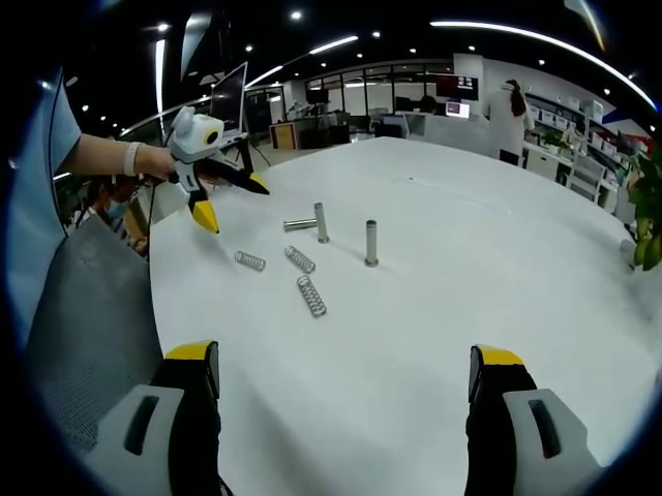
**what's the real distance the point at (399,127) to the point at (480,250)
Roughly is fine.**
471 cm

**Which lies at the greater depth: the point at (399,127) or the point at (214,354)?**
the point at (399,127)

**Distance of the point at (451,390) from camera < 30 cm? Reply YES or NO.**
YES

**From the camera, how far is the point at (469,106)? Roughly is fine.**
224 cm

**Depth reading at the point at (480,250)? Roughly is fine.**
27 cm

**Does the point at (334,190) lie farther from the camera than the point at (288,78)? Reply YES or NO.**
NO

**Calculate the distance from the point at (214,354) to the point at (334,190). Roughly is fine.**
43 cm

**What's the spatial distance between the point at (451,390) and the point at (469,106)? Roughly is fine.**
355 cm

